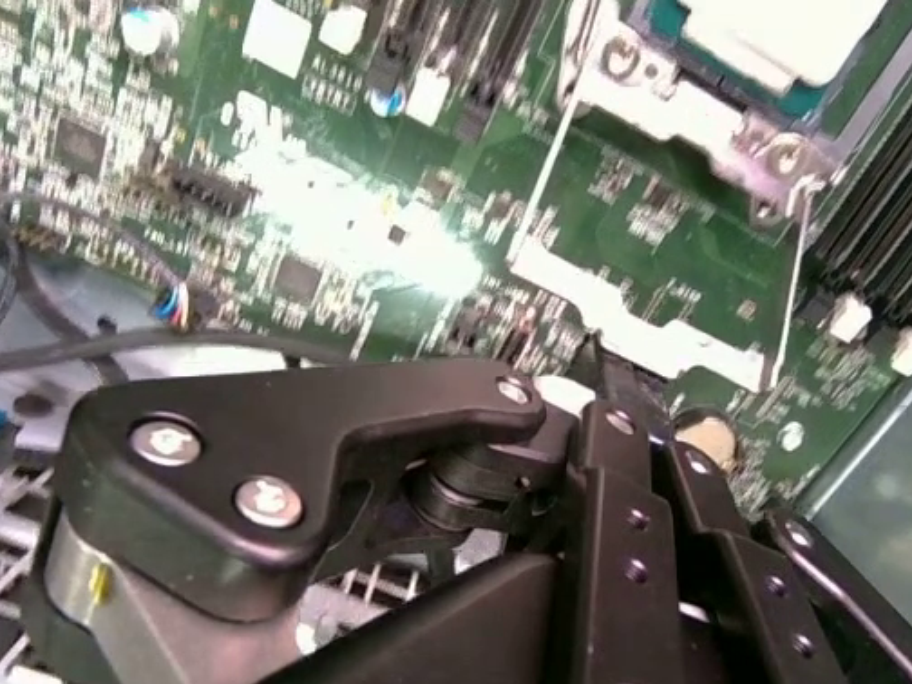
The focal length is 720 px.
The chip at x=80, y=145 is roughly 1.2 cm across.
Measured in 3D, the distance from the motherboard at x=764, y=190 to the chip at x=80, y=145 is 16.9 cm.
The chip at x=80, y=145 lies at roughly 17.4 cm from the camera.
